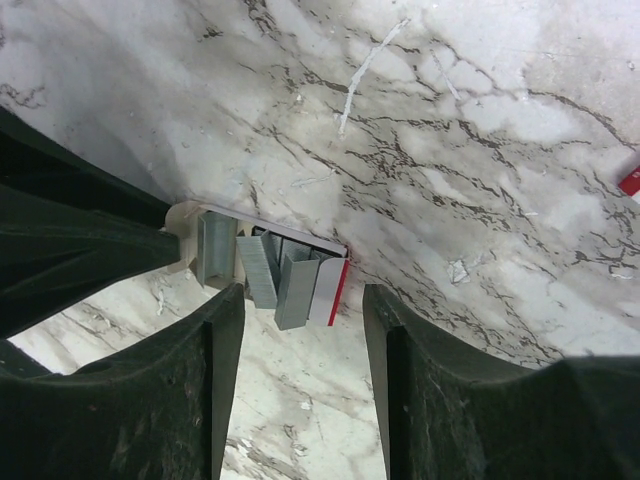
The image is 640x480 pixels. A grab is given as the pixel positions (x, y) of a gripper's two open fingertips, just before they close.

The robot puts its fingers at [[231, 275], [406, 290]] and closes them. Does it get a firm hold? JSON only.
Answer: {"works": false, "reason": "slips"}

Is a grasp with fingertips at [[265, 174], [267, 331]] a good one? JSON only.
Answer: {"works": true}

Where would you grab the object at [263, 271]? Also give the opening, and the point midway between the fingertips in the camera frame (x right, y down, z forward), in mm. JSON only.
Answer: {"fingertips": [[264, 312], [305, 211]], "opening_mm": 61, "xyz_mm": [-17, 11, 177]}

